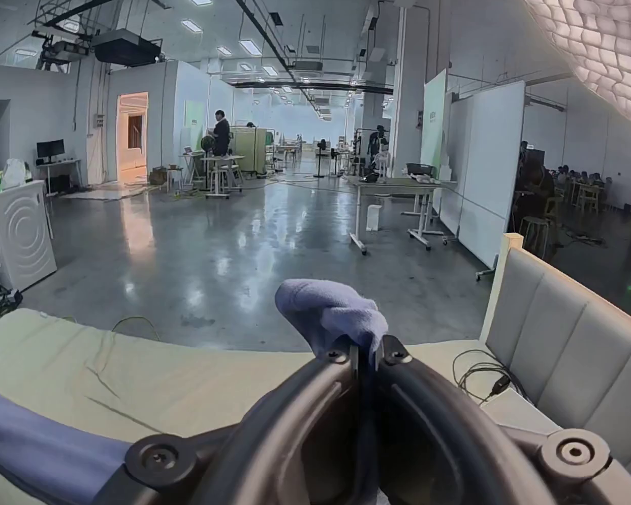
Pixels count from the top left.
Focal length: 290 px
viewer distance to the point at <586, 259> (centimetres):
270
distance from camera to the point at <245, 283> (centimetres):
234
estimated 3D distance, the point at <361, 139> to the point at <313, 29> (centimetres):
326
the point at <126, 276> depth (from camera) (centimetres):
230
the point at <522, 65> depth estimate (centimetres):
448
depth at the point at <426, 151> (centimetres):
363
